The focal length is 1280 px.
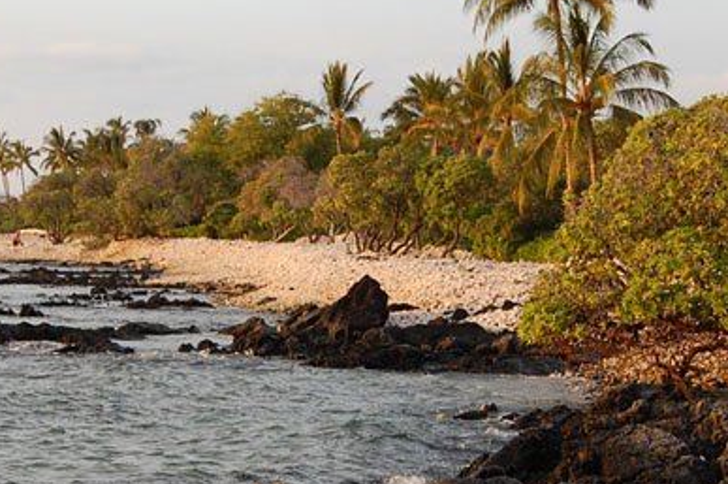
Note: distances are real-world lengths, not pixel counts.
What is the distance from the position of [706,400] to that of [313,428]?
6779 millimetres

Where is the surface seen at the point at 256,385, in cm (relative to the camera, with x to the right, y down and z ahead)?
(-237, 316, 2822)

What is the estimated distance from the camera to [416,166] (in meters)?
58.6

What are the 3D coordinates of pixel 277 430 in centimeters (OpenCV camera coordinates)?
(-151, 329, 2228)

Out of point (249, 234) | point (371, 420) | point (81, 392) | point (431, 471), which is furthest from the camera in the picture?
point (249, 234)

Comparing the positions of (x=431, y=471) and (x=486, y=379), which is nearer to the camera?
(x=431, y=471)

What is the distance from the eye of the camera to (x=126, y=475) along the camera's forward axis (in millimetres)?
18566

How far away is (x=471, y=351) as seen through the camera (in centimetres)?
3218

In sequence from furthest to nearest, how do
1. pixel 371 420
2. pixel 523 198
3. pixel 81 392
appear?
pixel 523 198 > pixel 81 392 > pixel 371 420

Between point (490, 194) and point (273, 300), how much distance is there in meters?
12.0

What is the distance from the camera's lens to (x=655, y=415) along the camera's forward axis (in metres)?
19.7

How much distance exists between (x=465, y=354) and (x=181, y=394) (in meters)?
8.06

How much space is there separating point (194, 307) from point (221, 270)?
16275 millimetres

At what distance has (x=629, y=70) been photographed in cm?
4169

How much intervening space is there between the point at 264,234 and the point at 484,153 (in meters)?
16.0

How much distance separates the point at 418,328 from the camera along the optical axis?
114ft

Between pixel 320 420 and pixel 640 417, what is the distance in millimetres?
6241

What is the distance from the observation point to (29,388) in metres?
27.7

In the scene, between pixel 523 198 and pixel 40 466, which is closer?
pixel 40 466

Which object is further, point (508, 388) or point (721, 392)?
point (508, 388)

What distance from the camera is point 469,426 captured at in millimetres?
22682

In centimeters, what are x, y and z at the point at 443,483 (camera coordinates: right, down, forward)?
(89, 270, 1431)

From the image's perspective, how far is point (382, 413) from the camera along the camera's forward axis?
23.9 metres
